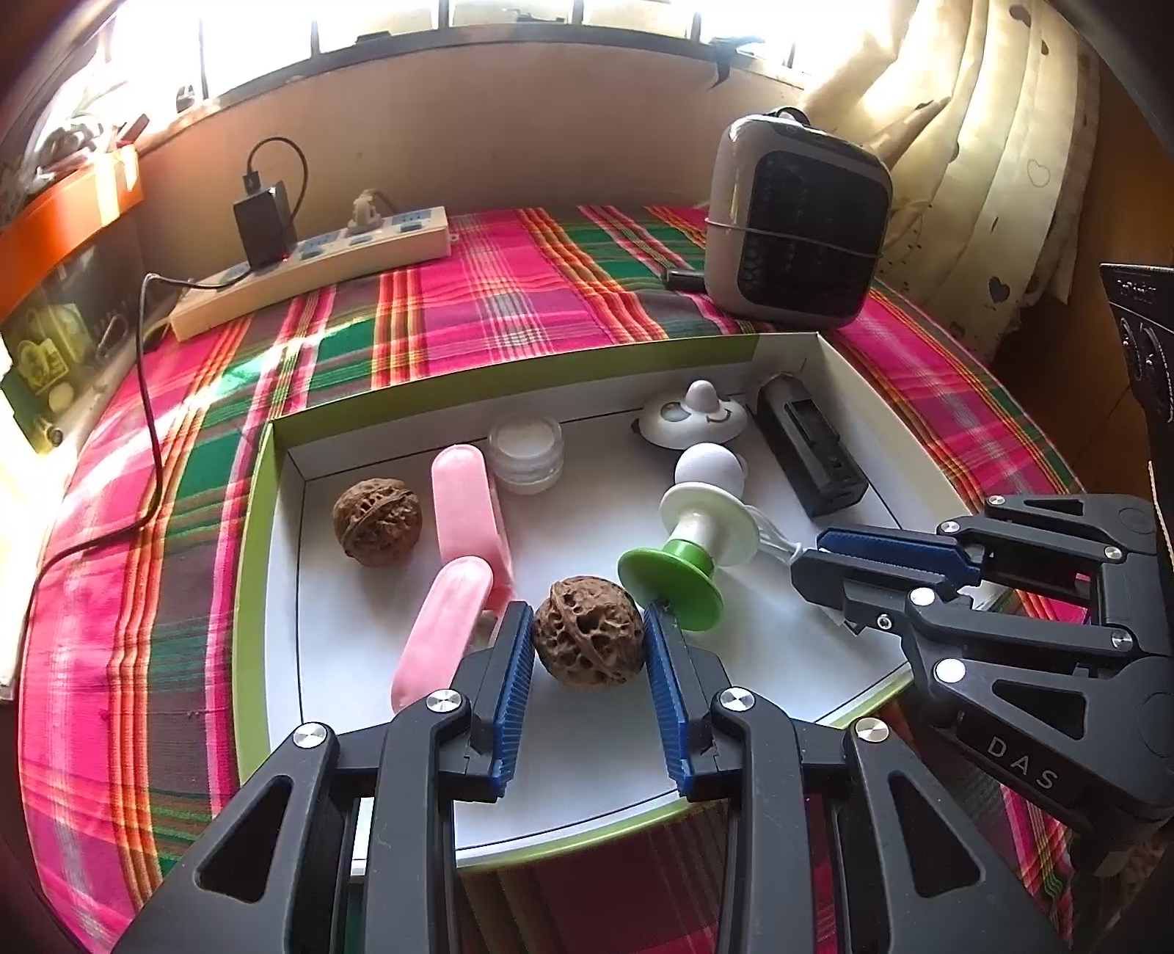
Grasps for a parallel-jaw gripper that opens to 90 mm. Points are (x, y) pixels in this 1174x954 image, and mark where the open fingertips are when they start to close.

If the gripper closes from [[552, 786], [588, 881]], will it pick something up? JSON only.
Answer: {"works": true}

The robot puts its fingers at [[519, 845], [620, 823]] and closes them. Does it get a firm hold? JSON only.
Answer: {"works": false, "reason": "too_narrow"}

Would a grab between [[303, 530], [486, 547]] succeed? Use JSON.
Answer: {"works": false, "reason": "blocked"}

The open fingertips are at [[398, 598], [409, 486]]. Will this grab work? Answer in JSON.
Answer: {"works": true}

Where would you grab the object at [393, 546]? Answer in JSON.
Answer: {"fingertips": [[321, 556], [458, 528]]}

